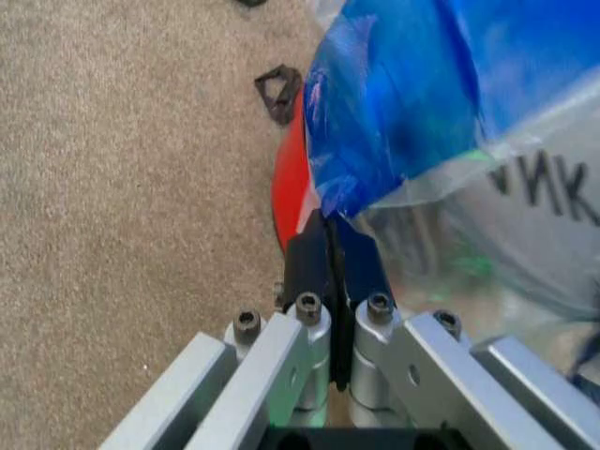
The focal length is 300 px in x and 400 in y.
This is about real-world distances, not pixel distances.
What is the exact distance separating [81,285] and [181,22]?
25.3cm

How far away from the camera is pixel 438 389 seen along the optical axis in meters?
0.067

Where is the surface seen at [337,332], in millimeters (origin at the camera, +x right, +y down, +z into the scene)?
(12, 25, 98)

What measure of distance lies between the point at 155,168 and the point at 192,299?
0.116 meters

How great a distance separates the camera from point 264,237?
1.182ft

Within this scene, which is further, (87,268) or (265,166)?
(265,166)

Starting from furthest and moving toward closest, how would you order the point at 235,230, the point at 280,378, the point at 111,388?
the point at 235,230 → the point at 111,388 → the point at 280,378

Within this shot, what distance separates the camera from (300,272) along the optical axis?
4.01 inches

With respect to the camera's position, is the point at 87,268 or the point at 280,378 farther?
the point at 87,268

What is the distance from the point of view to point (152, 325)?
30.3cm

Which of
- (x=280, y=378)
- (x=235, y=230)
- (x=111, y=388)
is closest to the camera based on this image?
(x=280, y=378)

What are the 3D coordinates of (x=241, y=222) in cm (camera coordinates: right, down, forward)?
(-6.7, -0.4, 35.4)

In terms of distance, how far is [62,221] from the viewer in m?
0.293

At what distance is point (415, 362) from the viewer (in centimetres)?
7.3

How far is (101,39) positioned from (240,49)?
156 millimetres

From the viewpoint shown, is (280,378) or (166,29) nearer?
(280,378)

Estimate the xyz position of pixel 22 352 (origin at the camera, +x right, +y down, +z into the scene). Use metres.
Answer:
(-0.244, 0.084, 0.266)

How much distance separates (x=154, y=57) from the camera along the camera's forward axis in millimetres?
352

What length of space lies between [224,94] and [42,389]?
0.946 feet

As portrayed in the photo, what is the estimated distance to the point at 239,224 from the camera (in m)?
0.353

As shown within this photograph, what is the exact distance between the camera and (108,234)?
30.4cm

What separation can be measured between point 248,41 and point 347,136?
324mm

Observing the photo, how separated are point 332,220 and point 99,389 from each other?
275 millimetres
